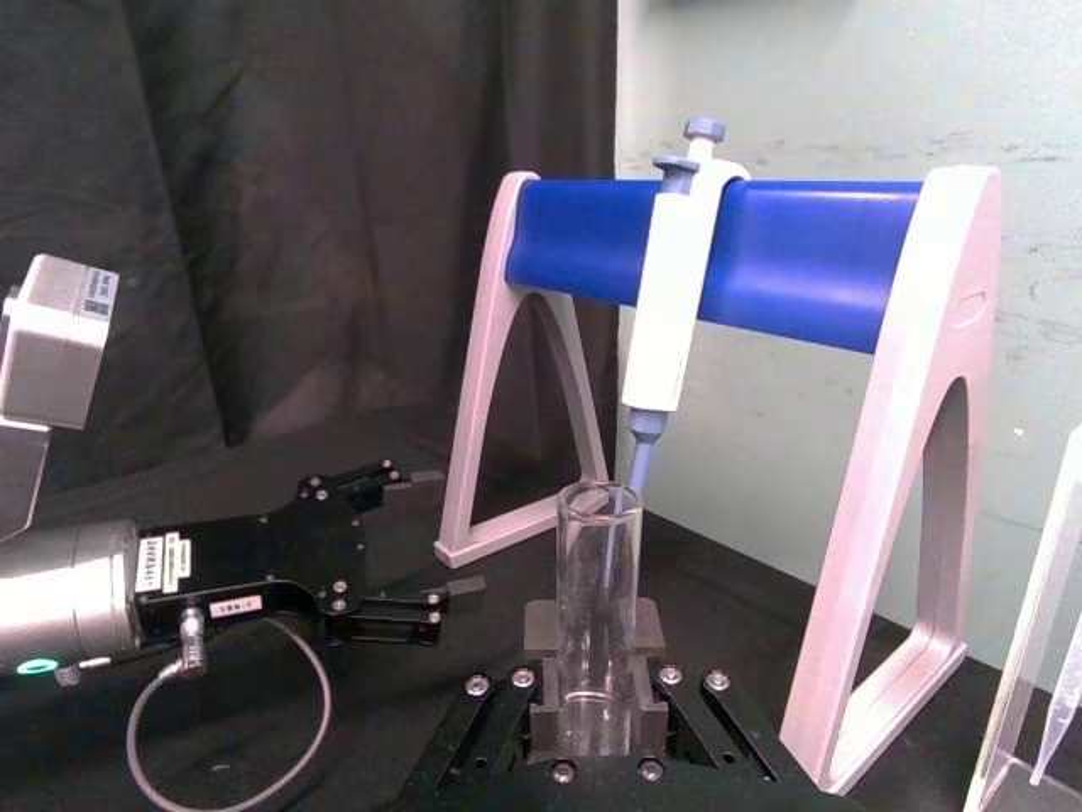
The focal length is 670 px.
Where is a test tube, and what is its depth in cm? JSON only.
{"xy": [587, 718], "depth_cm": 14.2}
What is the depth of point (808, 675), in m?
0.282
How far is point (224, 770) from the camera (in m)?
0.328
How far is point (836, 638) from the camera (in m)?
0.272
